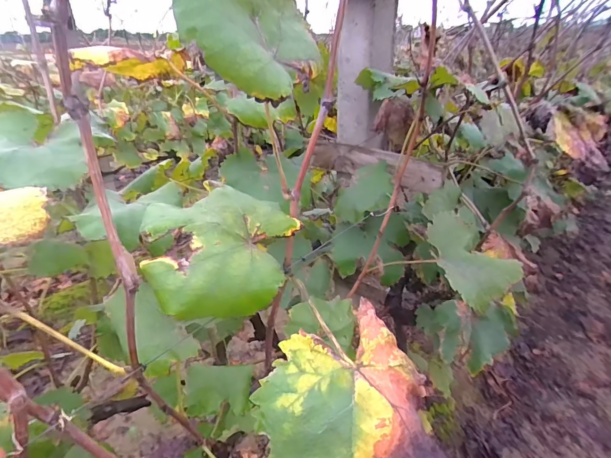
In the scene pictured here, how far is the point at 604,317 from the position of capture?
1.37 metres

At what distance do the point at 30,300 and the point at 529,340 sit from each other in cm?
172.8

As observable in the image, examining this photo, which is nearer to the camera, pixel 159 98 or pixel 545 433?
pixel 545 433

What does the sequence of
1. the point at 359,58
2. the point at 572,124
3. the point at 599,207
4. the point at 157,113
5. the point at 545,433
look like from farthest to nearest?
1. the point at 157,113
2. the point at 599,207
3. the point at 545,433
4. the point at 359,58
5. the point at 572,124

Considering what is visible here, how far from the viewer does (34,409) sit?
0.30m

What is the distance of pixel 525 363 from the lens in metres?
1.48

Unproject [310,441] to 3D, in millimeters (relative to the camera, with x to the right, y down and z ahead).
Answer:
(4, 177, 305)

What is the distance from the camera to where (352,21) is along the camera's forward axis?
77.0 centimetres

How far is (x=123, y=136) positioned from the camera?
1.92m

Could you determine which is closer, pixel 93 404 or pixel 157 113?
pixel 93 404

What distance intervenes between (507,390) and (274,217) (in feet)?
4.75

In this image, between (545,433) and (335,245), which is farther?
(545,433)

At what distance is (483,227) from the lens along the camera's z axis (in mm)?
807

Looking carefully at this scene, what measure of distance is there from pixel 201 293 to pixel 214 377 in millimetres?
287

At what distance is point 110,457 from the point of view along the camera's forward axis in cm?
36.3

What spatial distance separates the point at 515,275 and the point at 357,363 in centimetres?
40.5

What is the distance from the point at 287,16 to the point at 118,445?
1.85 m

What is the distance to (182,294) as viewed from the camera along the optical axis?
38.9 centimetres

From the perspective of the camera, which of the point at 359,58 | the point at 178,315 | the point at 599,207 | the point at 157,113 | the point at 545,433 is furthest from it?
the point at 157,113

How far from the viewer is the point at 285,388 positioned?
1.070 ft

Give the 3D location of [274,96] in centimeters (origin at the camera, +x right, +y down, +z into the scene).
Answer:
(-3.1, -13.3, 36.6)

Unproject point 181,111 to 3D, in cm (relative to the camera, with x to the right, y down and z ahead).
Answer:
(-66.8, -63.5, 196.8)

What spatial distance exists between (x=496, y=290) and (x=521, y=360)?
112.9cm
